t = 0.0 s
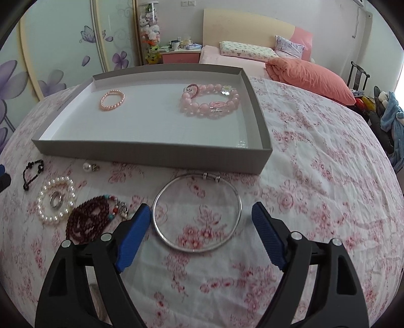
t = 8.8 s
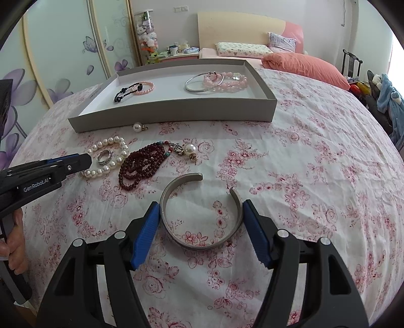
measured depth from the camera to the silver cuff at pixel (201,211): 0.12 meters
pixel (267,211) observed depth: 0.12 meters
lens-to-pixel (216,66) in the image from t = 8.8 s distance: 0.30 meters
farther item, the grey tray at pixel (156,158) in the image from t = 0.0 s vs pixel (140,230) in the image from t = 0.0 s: The grey tray at pixel (156,158) in the image from t = 0.0 s
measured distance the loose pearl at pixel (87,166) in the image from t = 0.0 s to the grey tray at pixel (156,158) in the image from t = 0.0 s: 0.08 meters
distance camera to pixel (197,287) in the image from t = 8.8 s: 0.08 meters
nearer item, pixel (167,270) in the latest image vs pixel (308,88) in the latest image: Pixel (167,270) in the latest image
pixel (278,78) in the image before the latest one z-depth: 0.92 meters
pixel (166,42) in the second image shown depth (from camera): 1.59 meters
